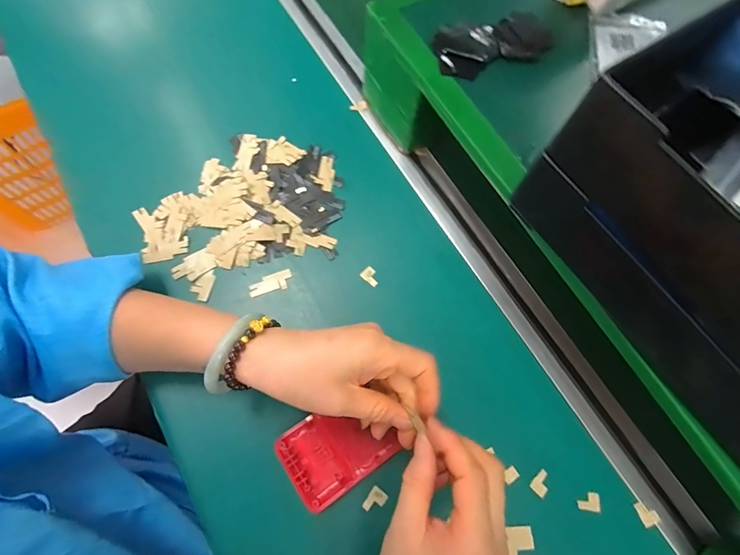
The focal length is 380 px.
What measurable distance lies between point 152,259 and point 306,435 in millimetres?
213

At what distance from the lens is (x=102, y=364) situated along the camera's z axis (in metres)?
0.273

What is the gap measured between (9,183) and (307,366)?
1098 millimetres

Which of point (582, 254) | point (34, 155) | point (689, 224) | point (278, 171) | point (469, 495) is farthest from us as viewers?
point (34, 155)

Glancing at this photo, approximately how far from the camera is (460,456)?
220 mm

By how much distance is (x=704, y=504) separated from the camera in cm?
32.0

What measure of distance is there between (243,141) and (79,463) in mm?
314

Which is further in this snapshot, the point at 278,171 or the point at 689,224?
the point at 278,171

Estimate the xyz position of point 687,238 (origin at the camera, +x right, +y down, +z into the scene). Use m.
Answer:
(0.227, -0.028, 0.273)

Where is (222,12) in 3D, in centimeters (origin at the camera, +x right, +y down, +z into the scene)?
(-24.7, -44.1, 63.5)

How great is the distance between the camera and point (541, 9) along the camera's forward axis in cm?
36.0

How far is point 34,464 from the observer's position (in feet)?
0.859

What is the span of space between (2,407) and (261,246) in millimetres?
206

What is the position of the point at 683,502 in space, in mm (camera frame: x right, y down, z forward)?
(264, 189, 321)

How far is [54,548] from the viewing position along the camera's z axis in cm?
21.3

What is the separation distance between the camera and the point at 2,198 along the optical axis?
923 mm

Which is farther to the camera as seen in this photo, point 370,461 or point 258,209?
point 258,209

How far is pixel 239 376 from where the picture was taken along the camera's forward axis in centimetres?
24.2

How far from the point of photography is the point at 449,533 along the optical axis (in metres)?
0.210

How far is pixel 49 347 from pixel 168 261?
11.8 centimetres

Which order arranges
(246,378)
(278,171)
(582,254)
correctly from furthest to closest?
(278,171) > (582,254) > (246,378)

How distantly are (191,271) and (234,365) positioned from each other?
14.9cm

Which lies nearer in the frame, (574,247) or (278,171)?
(574,247)
